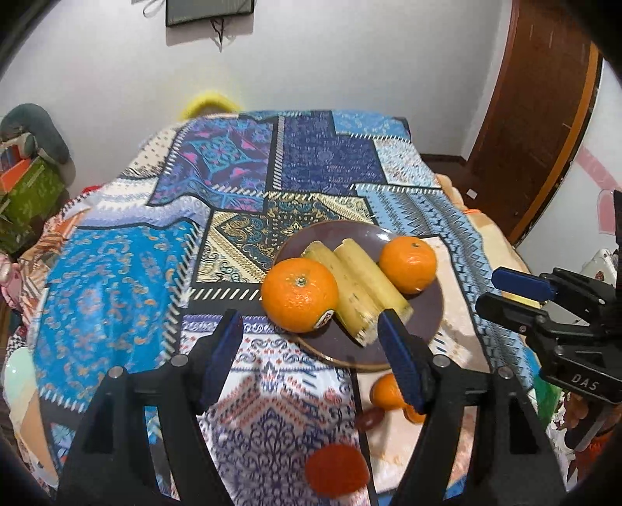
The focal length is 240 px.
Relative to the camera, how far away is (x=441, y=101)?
1315 mm

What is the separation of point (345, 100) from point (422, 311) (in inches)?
52.43

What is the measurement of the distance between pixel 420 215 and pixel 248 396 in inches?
13.70

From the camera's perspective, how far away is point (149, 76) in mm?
703

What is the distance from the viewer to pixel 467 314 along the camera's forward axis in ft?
0.817

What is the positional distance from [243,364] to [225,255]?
133mm

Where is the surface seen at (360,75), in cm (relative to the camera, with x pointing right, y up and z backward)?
(27.4, 99.6, -107.0)

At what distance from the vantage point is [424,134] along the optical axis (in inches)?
60.27

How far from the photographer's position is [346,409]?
17.5 centimetres

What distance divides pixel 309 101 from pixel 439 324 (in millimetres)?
1290

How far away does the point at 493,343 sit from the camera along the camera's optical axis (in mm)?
221

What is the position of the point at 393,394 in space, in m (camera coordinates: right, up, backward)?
(0.068, -0.119, -0.165)

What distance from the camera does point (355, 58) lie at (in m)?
0.976

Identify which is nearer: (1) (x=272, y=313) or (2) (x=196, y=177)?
(1) (x=272, y=313)

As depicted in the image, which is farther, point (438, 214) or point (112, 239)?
point (438, 214)

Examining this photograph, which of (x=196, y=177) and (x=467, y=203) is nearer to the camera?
(x=196, y=177)

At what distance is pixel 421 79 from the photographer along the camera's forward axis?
1153mm

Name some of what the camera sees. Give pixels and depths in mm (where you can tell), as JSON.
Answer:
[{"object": "stickered orange", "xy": [299, 300], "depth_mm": 178}, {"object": "wooden door", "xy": [537, 97]}, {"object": "dark round plate", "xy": [334, 238], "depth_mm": 299}]
